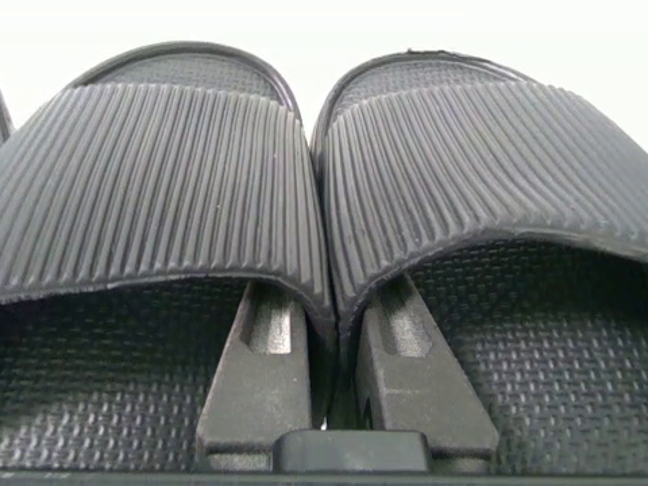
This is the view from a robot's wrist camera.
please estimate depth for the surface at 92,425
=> I'd estimate 89 mm.
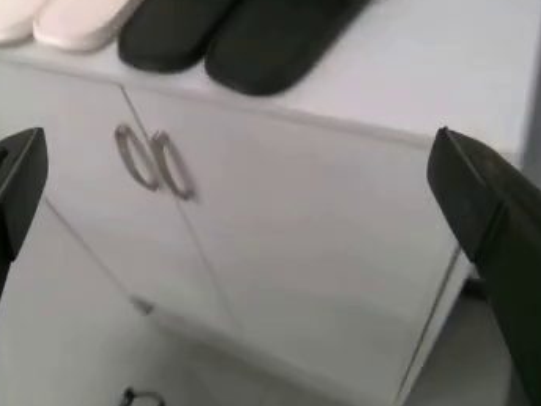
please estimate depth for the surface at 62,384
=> I'd estimate 1086 mm.
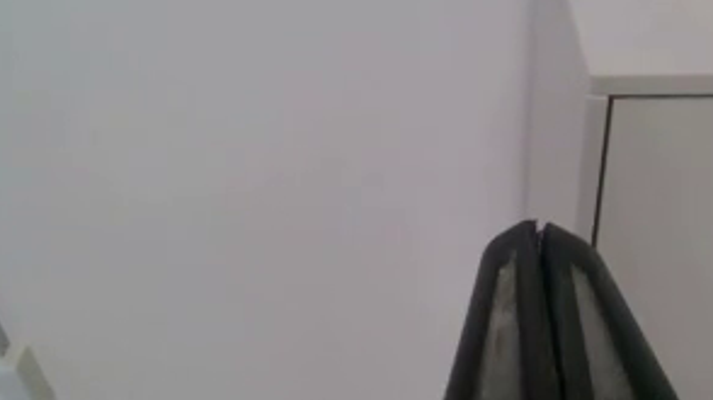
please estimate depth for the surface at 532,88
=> I'd estimate 698 mm.
